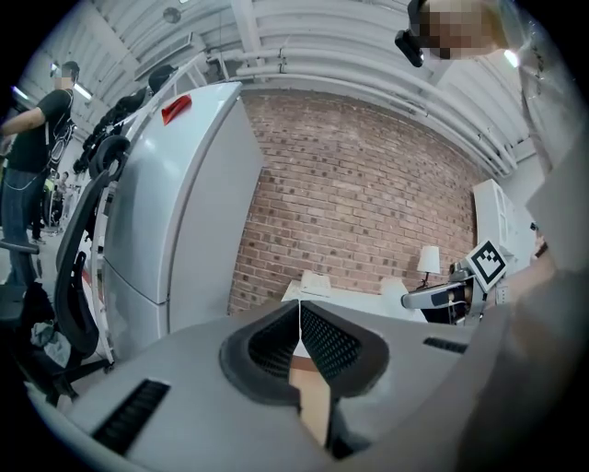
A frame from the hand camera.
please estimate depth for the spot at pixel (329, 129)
976mm
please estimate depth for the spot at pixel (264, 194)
930mm
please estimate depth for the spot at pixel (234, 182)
611mm
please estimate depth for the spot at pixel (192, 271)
445mm
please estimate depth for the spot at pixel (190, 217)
396mm
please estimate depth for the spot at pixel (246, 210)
818mm
